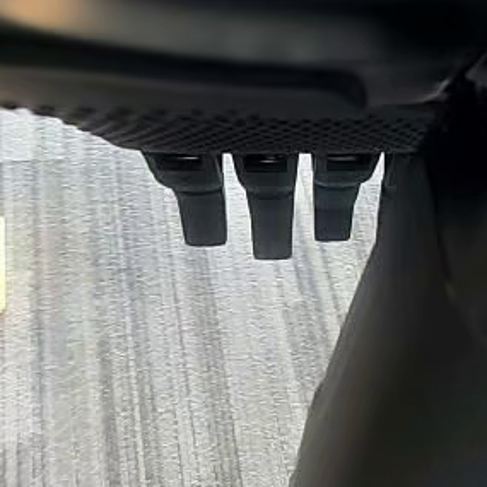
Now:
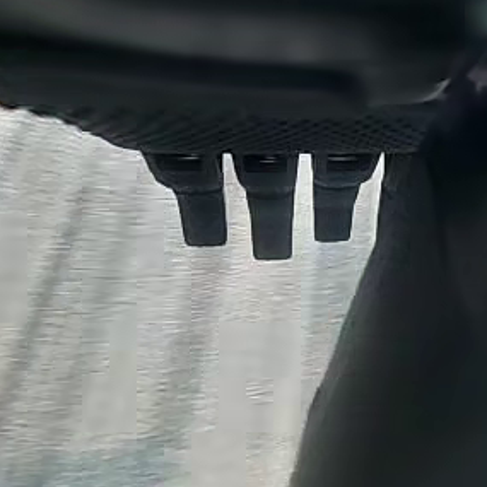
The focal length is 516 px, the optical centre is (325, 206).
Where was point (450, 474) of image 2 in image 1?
on the gripper
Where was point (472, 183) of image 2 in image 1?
on the gripper
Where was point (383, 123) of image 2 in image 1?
on the gripper
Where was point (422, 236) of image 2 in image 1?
on the gripper
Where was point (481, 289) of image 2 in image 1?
on the gripper
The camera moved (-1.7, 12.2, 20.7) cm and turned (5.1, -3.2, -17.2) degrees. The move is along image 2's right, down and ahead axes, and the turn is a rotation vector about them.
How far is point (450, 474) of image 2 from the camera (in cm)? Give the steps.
In image 1: it moves with the camera, so can't triangulate
Depth ≈ 8.1 cm
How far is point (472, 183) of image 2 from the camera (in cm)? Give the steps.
In image 1: it moves with the camera, so can't triangulate
Depth ≈ 6.6 cm
